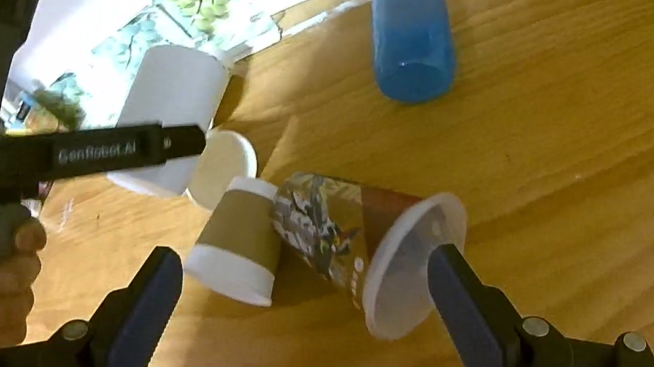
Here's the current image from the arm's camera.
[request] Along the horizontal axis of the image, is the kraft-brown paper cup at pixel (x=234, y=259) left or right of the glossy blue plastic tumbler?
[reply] left
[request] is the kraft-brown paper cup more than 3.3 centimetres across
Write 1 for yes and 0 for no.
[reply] 1
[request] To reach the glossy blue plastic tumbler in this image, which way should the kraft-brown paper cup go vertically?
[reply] up
